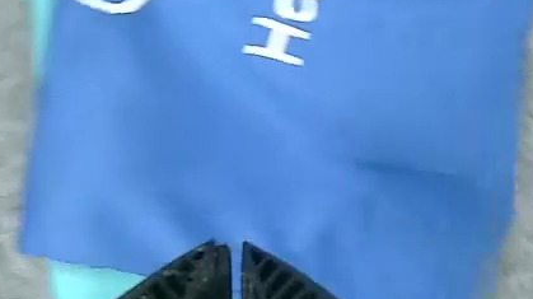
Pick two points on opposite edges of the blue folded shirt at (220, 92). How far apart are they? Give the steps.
True size ≈ 19.8 cm
Endpoints: (38, 56), (516, 152)
Size in the image = √((516 - 38)² + (152 - 56)²) = 488 px
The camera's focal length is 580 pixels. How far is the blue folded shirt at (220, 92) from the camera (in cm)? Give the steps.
Depth = focal length · true size / size in the image = 580 · 19.8 / 488 = 23.5 cm
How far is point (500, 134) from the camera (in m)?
0.24
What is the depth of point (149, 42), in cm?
22.2
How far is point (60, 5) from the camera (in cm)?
22.2
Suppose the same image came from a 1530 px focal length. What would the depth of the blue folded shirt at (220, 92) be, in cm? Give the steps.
Depth = focal length · true size / size in the image = 1530 · 19.8 / 488 = 62.1 cm
